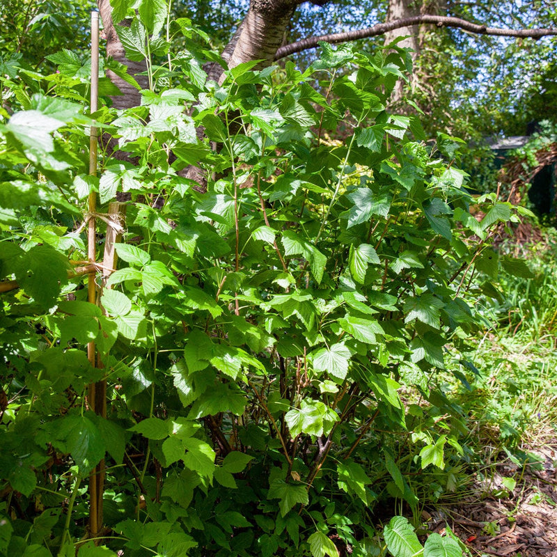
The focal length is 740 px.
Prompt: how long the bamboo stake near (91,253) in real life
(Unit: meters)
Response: approximately 1.28 metres

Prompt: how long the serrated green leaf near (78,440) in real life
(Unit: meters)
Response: approximately 0.14 metres

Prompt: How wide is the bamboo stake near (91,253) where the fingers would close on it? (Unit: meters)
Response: approximately 0.02 metres

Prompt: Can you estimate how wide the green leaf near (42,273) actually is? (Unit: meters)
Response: approximately 0.11 metres

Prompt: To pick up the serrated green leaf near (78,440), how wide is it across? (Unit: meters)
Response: approximately 0.09 metres

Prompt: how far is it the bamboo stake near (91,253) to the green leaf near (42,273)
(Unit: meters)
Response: approximately 0.24 metres

